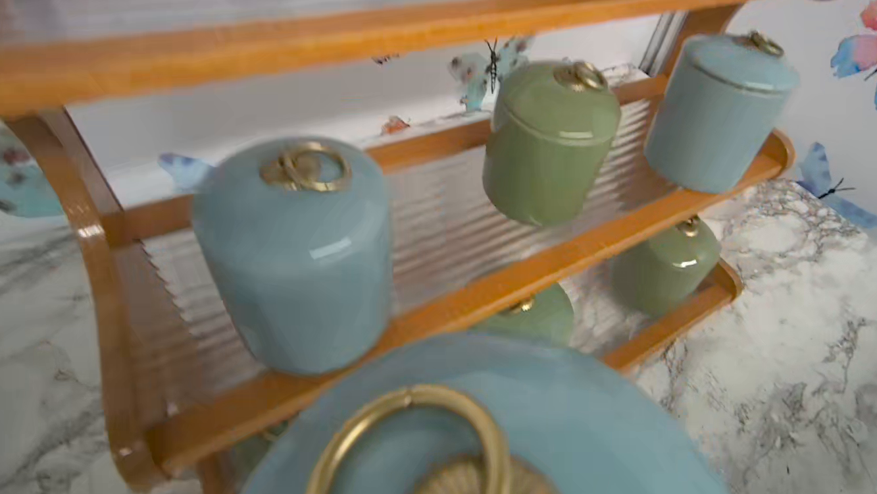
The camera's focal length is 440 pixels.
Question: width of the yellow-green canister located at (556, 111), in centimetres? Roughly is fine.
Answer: Maybe 7 centimetres.

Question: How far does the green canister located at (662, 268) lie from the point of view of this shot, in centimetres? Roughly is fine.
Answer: Estimated at 38 centimetres.

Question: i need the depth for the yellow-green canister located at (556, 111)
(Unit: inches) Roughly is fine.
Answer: About 10 inches.

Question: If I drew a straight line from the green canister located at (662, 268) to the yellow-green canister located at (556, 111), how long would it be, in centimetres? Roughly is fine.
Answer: About 20 centimetres.

